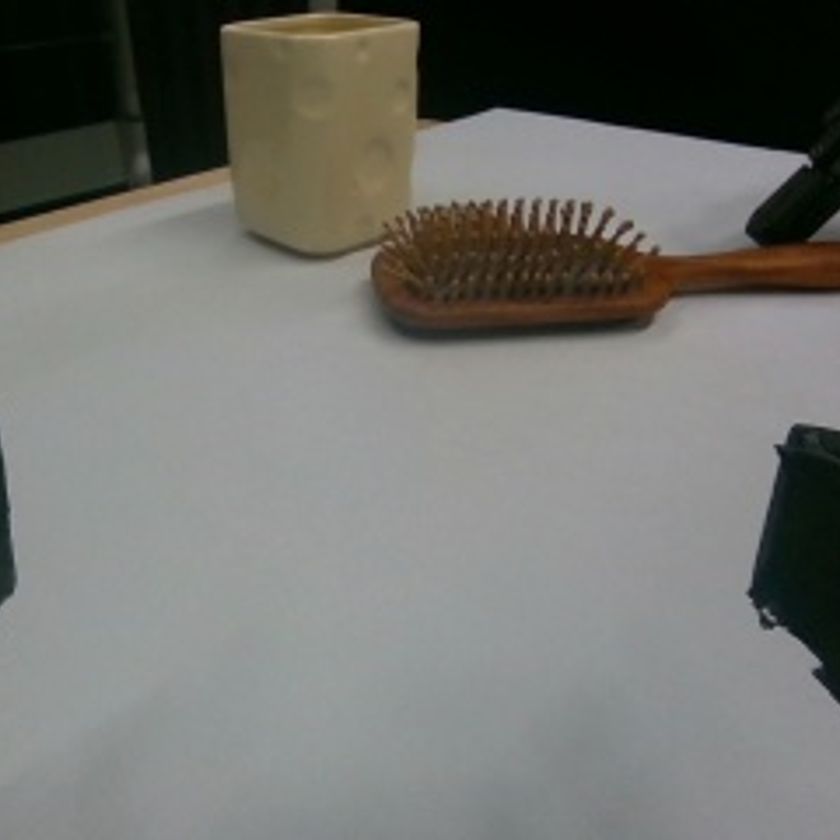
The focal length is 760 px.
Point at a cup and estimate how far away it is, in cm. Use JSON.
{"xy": [320, 64], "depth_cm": 35.4}
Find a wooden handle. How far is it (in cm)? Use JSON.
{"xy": [824, 267], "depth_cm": 35.4}
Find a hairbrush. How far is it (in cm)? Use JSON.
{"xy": [509, 264], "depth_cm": 32.7}
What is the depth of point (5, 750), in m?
0.171
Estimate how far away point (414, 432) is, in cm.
27.3
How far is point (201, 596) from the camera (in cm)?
20.9
